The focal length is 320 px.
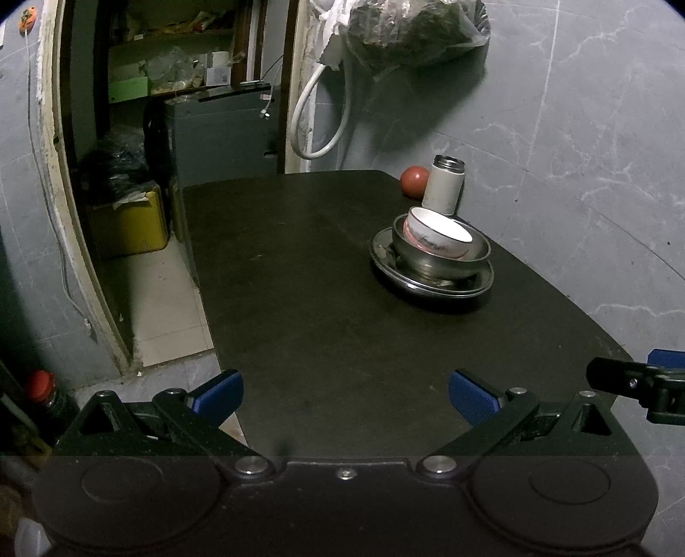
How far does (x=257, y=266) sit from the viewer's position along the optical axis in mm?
383

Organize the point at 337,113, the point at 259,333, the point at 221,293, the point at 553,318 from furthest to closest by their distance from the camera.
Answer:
1. the point at 337,113
2. the point at 553,318
3. the point at 221,293
4. the point at 259,333

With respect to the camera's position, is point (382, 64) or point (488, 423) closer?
point (488, 423)

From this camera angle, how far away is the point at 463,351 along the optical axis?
31.1 centimetres

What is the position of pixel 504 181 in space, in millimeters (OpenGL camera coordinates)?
(274, 196, -483)

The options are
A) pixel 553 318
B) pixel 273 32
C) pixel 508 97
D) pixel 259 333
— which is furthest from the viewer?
pixel 273 32

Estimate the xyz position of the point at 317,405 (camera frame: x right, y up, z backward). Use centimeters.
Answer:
(-2.4, -9.0, -24.5)

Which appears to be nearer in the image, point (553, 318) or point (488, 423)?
point (488, 423)

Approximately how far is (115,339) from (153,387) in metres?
0.233

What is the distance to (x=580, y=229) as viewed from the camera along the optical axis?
382mm

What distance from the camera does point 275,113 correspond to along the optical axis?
105.0cm

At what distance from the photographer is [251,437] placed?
8.43 inches

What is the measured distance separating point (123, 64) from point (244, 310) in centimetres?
203.2

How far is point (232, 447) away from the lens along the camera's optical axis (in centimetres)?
6.8

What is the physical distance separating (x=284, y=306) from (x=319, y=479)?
0.287 m

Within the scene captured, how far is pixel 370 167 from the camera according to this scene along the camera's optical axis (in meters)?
0.819

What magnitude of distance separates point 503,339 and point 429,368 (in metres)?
0.111

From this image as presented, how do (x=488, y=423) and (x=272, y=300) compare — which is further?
(x=272, y=300)

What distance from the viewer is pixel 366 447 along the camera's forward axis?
0.221 meters

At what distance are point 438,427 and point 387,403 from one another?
48mm

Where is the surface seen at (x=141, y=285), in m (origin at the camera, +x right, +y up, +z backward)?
(-1.054, 0.041, -1.396)

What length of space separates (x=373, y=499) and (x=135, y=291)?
1691 mm

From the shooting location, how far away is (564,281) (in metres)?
0.427
